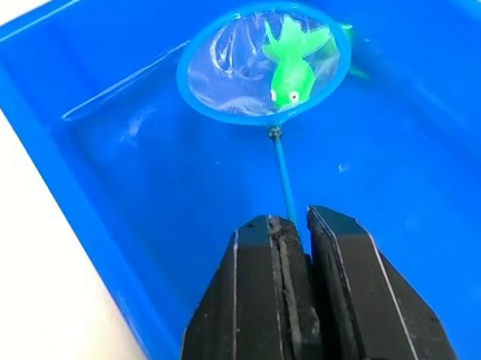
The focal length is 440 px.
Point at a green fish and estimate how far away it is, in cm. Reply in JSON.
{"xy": [292, 79], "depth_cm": 18.3}
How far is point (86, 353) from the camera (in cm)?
19.2
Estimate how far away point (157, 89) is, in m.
0.236
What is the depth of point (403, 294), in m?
0.064
